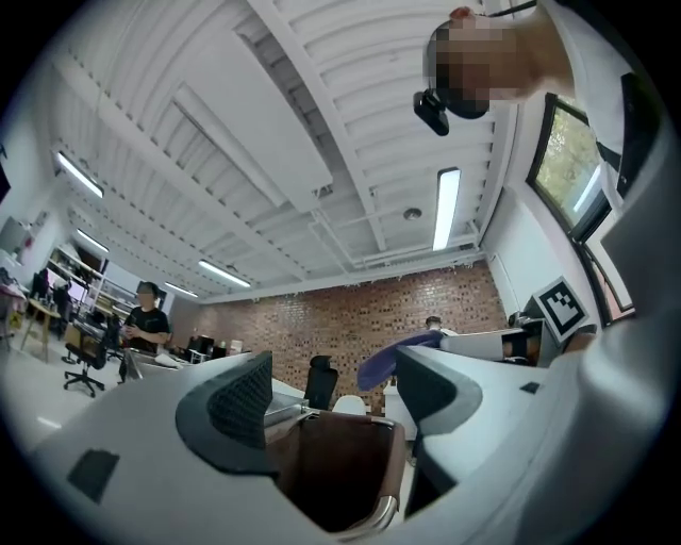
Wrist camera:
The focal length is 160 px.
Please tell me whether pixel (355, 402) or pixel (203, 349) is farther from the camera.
pixel (203, 349)
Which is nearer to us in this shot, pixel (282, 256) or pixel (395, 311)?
pixel (395, 311)
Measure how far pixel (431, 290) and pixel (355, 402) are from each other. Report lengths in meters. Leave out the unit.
2.07
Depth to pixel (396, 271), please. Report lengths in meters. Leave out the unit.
2.75
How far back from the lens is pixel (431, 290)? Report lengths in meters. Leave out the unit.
2.45
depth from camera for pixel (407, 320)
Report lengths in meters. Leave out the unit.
2.37
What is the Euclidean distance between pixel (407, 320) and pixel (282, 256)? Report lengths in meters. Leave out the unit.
2.48
